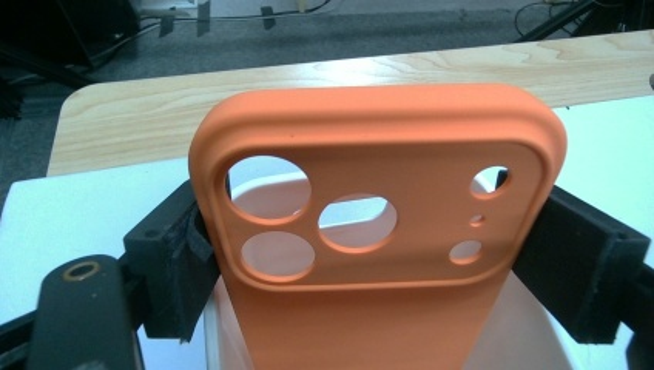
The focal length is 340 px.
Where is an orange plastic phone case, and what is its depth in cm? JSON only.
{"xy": [383, 306], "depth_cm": 9.0}
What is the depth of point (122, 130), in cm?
26.0
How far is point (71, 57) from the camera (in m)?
1.066
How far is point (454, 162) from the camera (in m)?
0.067
